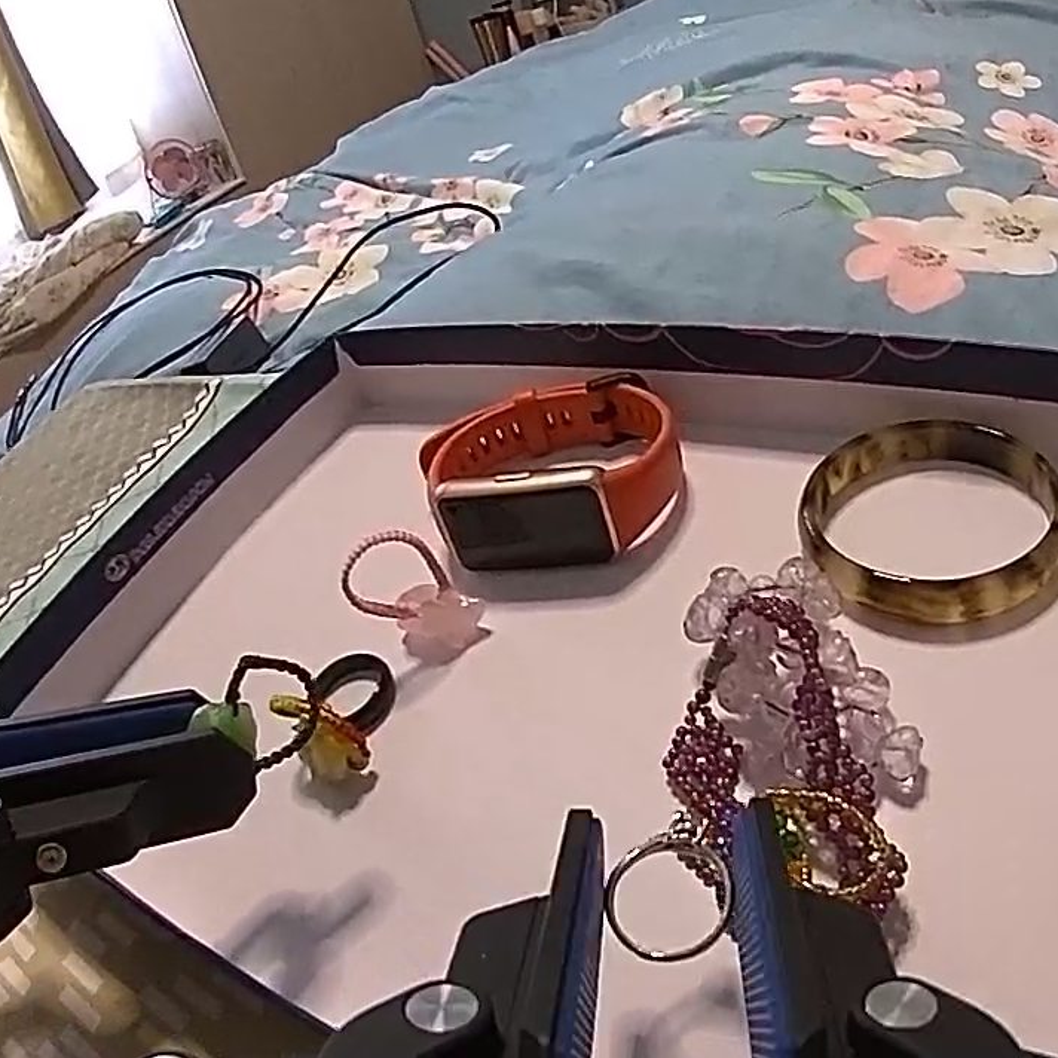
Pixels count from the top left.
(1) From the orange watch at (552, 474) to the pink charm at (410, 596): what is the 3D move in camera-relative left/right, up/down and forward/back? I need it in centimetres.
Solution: Left: 3.4 cm, down: 2.8 cm, forward: 0.4 cm.
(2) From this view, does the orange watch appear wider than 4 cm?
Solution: Yes.
